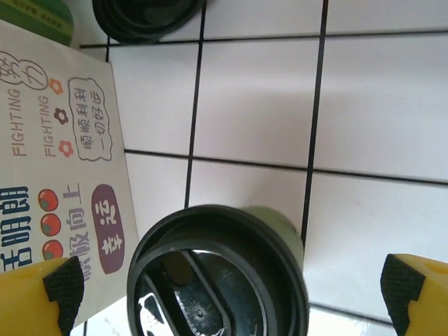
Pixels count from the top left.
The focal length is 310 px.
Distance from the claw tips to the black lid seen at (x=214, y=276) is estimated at 0.041 meters.
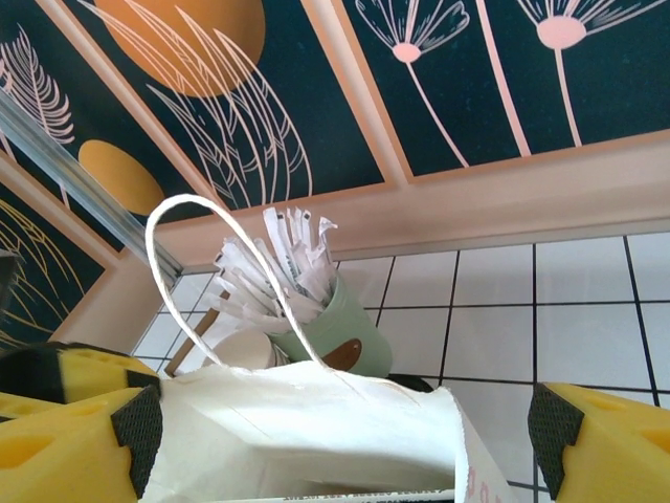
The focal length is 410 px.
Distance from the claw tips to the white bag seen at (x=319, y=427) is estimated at 0.184 meters.
